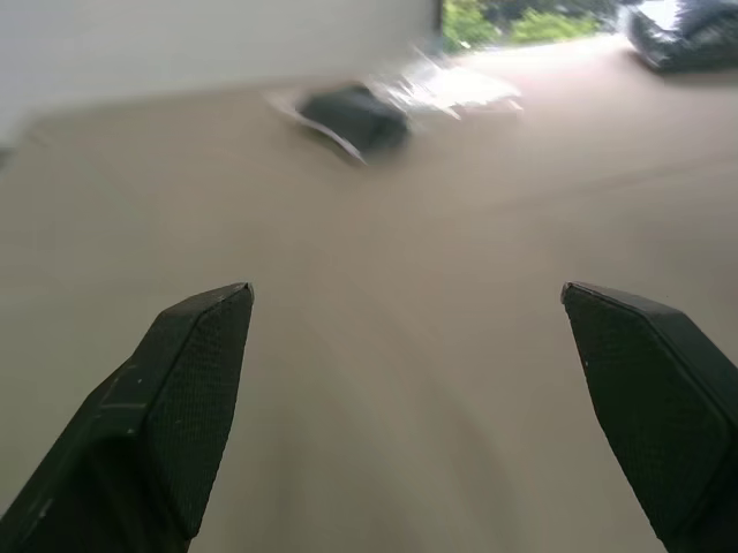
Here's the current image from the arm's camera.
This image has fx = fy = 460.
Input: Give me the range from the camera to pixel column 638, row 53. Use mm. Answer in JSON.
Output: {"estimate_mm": 635}
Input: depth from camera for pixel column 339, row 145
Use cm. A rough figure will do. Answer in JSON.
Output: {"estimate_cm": 46}
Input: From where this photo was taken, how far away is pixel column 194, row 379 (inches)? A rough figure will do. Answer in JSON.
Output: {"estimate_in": 3}
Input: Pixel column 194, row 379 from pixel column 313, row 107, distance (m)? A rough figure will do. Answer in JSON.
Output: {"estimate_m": 0.45}
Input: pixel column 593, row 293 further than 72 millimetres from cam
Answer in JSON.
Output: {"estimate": true}
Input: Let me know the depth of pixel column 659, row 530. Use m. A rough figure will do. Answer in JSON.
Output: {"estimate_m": 0.07}
